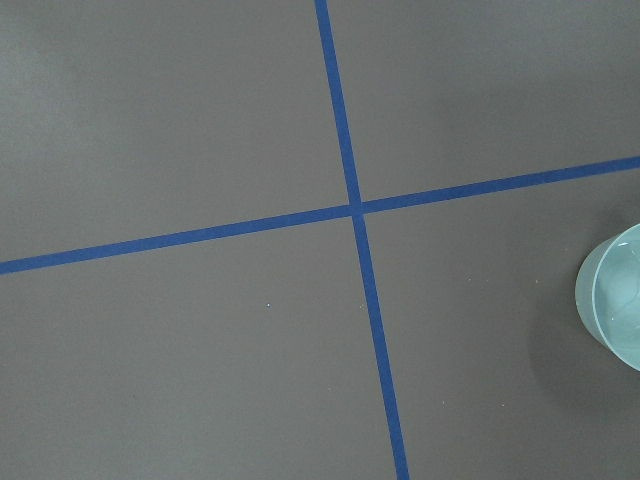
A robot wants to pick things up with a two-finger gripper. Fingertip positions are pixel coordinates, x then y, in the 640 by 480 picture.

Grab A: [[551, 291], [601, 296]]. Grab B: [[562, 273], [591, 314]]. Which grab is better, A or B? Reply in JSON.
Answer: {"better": "A", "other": "slips"}

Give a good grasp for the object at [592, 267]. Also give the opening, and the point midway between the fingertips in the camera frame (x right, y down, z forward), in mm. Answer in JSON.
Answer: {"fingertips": [[557, 285], [596, 288]], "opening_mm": 33, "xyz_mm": [213, 38, 384]}

